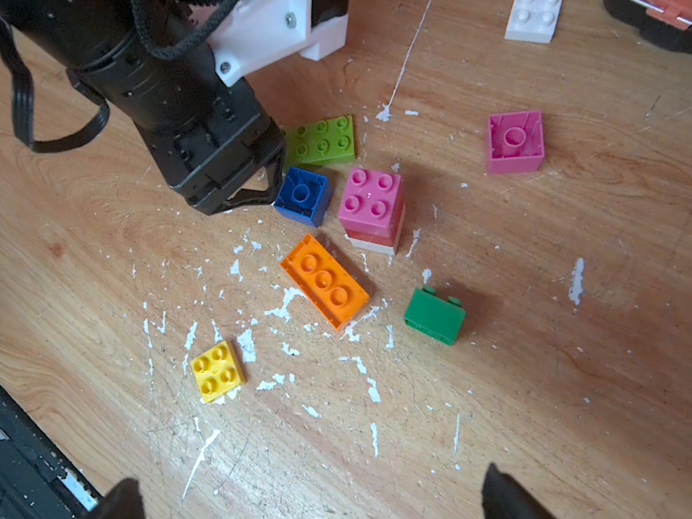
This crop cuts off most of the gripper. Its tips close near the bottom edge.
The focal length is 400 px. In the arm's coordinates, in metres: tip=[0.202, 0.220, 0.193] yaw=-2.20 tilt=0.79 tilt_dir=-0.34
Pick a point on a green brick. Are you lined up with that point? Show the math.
Green brick: at (436, 317)
Spot straight below the gripper: (392, 431)
Offset right in the image ≈ 0.032 m
Offset up in the image ≈ 0.063 m
Image right, in the arm's axes = (cos(yaw), sin(yaw)) = (cos(-2.20), sin(-2.20)) = (-0.589, -0.808)
Image up, in the arm's axes = (-sin(yaw), cos(yaw)) = (0.808, -0.589)
Move = offset right × image right + offset up × image up = 0.032 × (-0.589, -0.808) + 0.063 × (0.808, -0.589) = (0.032, -0.063) m
New position = tip + move = (0.202, 0.220) + (0.032, -0.063) = (0.234, 0.157) m
Length of the move = √(0.032² + (-0.063)²) = 0.071 m
Lined up (within 0.02 m)? 0.071 ≥ 0.02, so no
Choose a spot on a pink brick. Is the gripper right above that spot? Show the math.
Pink brick: at (513, 129)
Spot straight below the gripper: (392, 431)
Offset right in the image ≈ 0.088 m
Offset up in the image ≈ 0.178 m
Image right, in the arm's axes = (cos(yaw), sin(yaw)) = (cos(-2.20), sin(-2.20)) = (-0.589, -0.808)
Image up, in the arm's axes = (-sin(yaw), cos(yaw)) = (0.808, -0.589)
Move = offset right × image right + offset up × image up = 0.088 × (-0.589, -0.808) + 0.178 × (0.808, -0.589) = (0.092, -0.176) m
New position = tip + move = (0.202, 0.220) + (0.092, -0.176) = (0.294, 0.044) m
Length of the move = √(0.092² + (-0.176)²) = 0.199 m
Lined up (within 0.02 m)? 0.199 ≥ 0.02, so no
